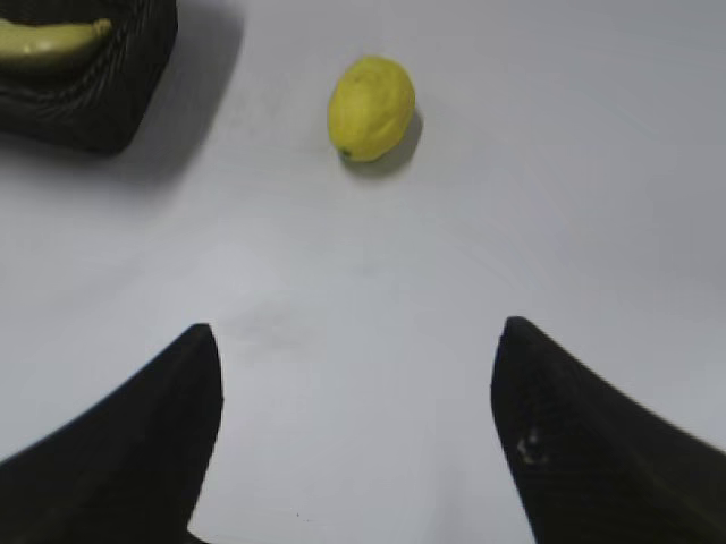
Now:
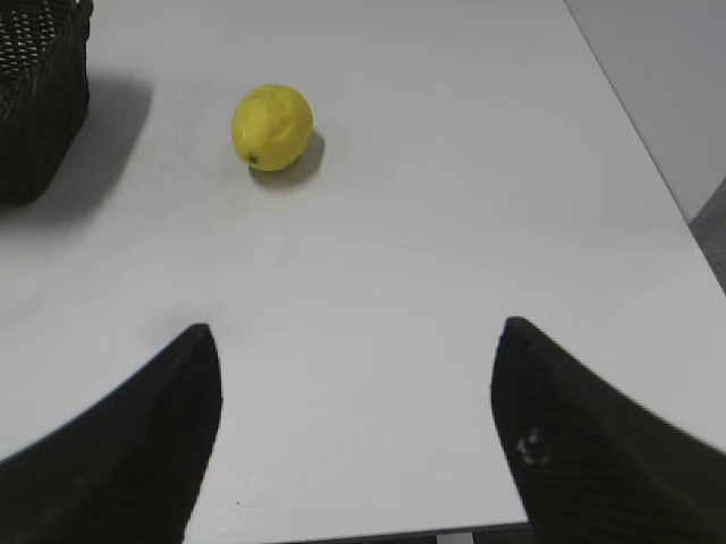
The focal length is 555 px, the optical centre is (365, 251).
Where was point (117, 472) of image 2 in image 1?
on the gripper
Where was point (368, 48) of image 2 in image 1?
out of view
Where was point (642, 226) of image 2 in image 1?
out of view
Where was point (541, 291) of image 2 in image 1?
[625, 355]
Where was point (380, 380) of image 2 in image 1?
[443, 421]
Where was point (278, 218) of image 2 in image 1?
[364, 215]
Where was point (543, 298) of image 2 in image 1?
[625, 363]
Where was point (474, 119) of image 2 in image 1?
[597, 119]
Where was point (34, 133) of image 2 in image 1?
[124, 96]
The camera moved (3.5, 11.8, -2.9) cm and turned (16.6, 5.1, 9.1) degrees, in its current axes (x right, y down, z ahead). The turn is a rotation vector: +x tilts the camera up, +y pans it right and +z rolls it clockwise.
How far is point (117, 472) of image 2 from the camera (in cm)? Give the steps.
In image 1: it moves with the camera, so can't triangulate
Depth ≈ 7.2 cm
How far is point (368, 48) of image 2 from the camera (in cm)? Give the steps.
In image 1: out of view, so can't triangulate
Depth ≈ 55.2 cm
